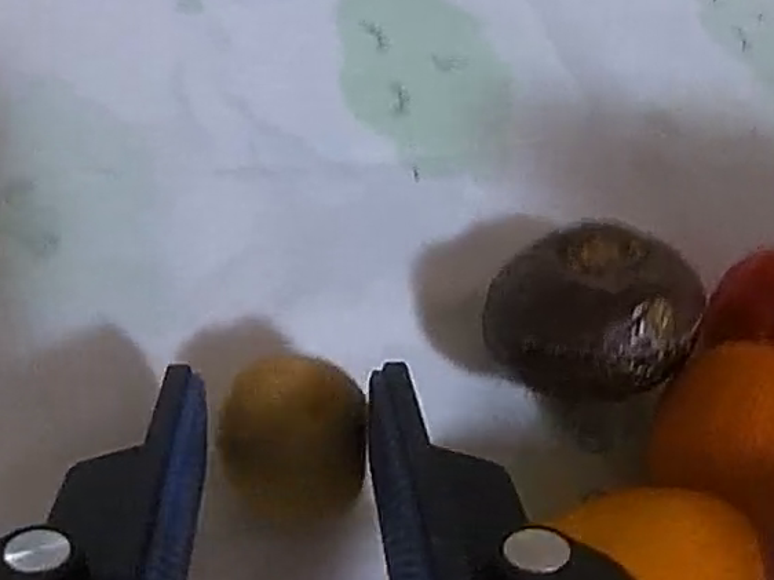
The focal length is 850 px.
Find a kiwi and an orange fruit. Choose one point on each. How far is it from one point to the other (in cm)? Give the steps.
Kiwi: pixel (291, 418), depth: about 12.3 cm
Orange fruit: pixel (681, 542), depth: about 10.1 cm
Difference in the image plane: about 5.7 cm
Depth difference = 12.3 - 10.1 = 2.2 cm
Distance = sqrt(difference in the image plane^2 + depth difference^2) = sqrt(5.7^2 + 2.2^2) = 6.1 cm
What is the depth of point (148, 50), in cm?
20.1
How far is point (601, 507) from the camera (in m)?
0.114
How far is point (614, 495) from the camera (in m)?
0.116
